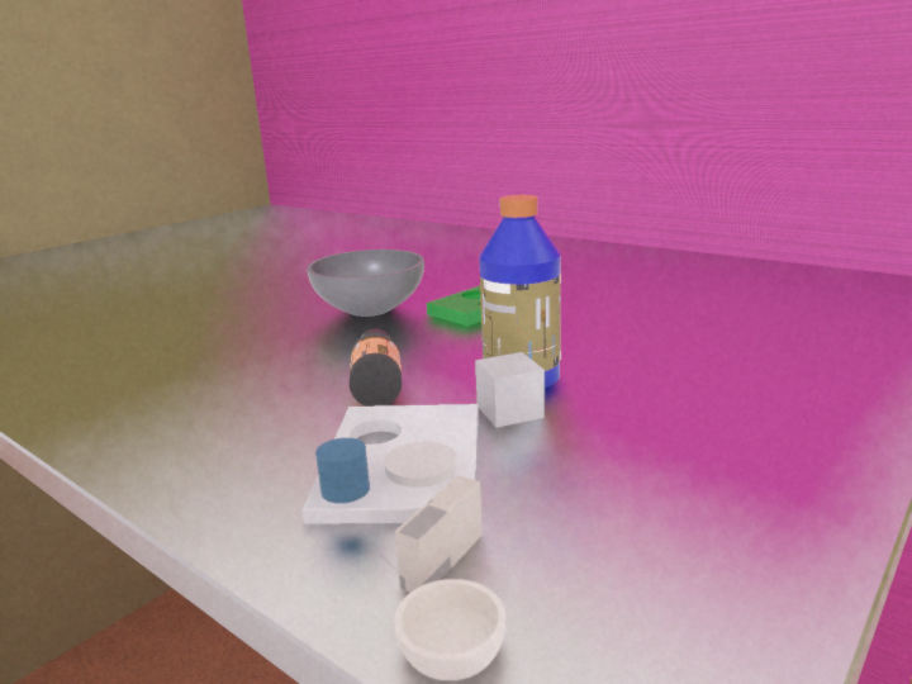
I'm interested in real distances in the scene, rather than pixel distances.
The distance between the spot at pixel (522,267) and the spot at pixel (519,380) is 9.1 cm.
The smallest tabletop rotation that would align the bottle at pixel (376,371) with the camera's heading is 5 degrees.
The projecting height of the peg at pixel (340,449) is 2.8 cm.
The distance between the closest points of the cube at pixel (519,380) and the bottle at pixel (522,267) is 1.2 cm.
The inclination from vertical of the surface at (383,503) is 88 degrees.
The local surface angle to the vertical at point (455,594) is 10 degrees.
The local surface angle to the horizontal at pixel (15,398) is 0 degrees.
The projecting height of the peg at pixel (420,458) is 0.7 cm.
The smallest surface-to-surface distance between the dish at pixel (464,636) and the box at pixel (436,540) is 0.9 cm.
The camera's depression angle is 21 degrees.
